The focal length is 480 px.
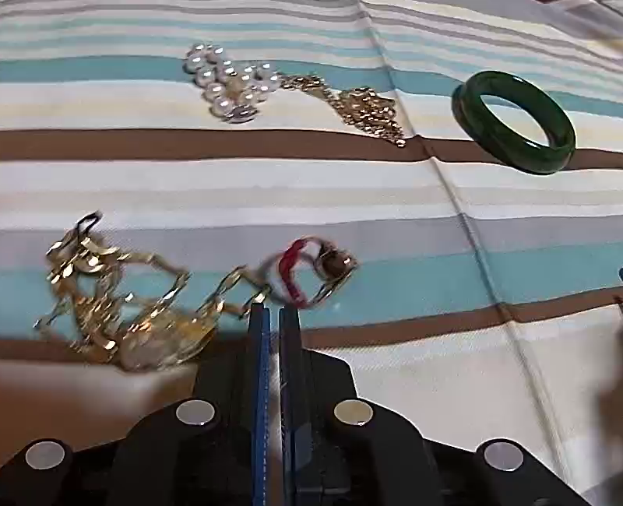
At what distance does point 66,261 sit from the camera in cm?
14.1

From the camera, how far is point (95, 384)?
0.399 ft

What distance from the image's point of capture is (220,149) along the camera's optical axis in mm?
186

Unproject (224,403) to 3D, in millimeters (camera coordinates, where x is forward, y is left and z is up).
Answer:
(87, 16, -29)

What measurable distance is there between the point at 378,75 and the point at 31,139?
0.173 meters

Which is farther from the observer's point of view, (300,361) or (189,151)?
(189,151)

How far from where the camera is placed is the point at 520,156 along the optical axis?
221 millimetres

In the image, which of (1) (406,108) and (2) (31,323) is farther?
(1) (406,108)

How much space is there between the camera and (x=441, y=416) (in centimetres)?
13.9

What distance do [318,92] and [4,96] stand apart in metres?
0.149

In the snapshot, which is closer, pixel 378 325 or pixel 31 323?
pixel 31 323

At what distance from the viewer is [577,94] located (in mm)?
283

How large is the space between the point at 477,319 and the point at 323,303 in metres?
0.057

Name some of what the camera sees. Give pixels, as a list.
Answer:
- green bangle (541, 156)
- tangled gold chain (121, 311)

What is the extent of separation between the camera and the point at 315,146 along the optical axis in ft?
0.654

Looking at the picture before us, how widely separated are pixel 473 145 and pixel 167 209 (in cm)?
15.0

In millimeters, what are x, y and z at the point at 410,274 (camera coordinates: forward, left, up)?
(170, -35, -8)

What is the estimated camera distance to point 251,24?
0.239 meters
